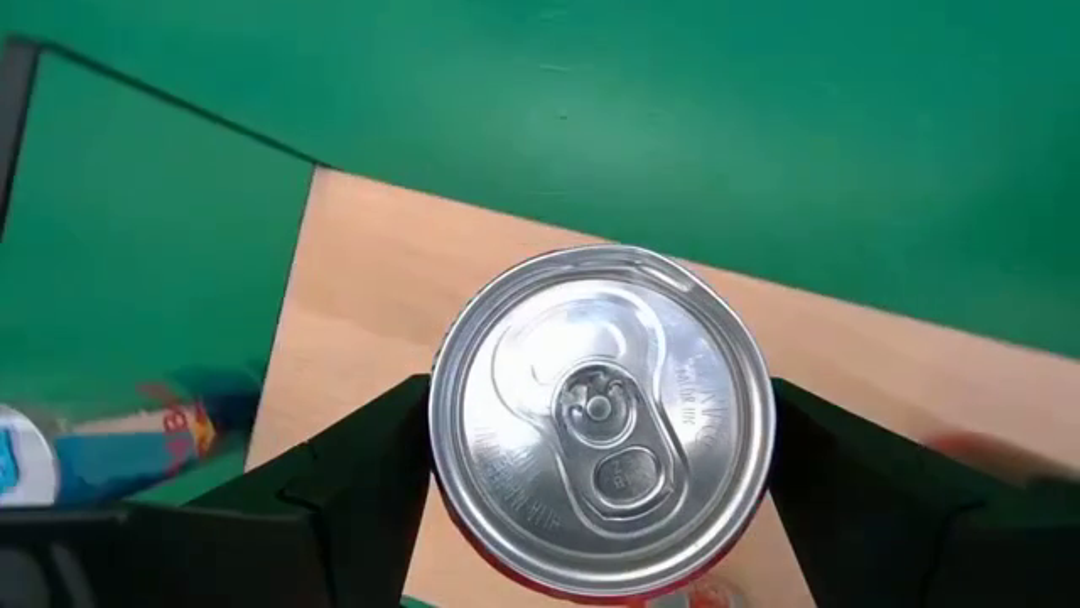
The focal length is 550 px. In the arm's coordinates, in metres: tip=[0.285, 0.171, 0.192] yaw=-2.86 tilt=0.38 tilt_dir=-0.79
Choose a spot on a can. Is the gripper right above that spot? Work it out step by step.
Can: pixel (601, 407)
Where the gripper would land: (595, 399)
Gap right in the picture ≈ 0.003 m
Gap up in the picture ≈ 0.003 m
Picture right, in the arm's axes = (cos(yaw), sin(yaw)) = (cos(-2.86), sin(-2.86)) = (-0.961, -0.278)
Picture up, in the arm's axes = (-sin(yaw), cos(yaw)) = (0.278, -0.961)
Move = gap right × picture right + gap up × picture up = 0.003 × (-0.961, -0.278) + 0.003 × (0.278, -0.961) = (-0.002, -0.004) m
Goal = tip + move = (0.285, 0.171) + (-0.002, -0.004) = (0.283, 0.167) m
Length of the move = √((-0.002)² + (-0.004)²) = 0.004 m
Lined up (within 0.02 m)? 0.004 < 0.02, so yes
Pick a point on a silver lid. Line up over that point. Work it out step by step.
Silver lid: pixel (27, 456)
Where the gripper would land: (595, 399)
Gap right in the picture ≈ -0.208 m
Gap up in the picture ≈ -0.038 m
Picture right, in the arm's axes = (cos(yaw), sin(yaw)) = (cos(-2.86), sin(-2.86)) = (-0.961, -0.278)
Picture up, in the arm's axes = (-sin(yaw), cos(yaw)) = (0.278, -0.961)
Move = gap right × picture right + gap up × picture up = -0.208 × (-0.961, -0.278) + (-0.038) × (0.278, -0.961) = (0.189, 0.094) m
Goal = tip + move = (0.285, 0.171) + (0.189, 0.094) = (0.474, 0.265) m
Length of the move = √(0.189² + 0.094²) = 0.211 m
Lined up to begin with (within 0.02 m)? 0.211 ≥ 0.02, so no
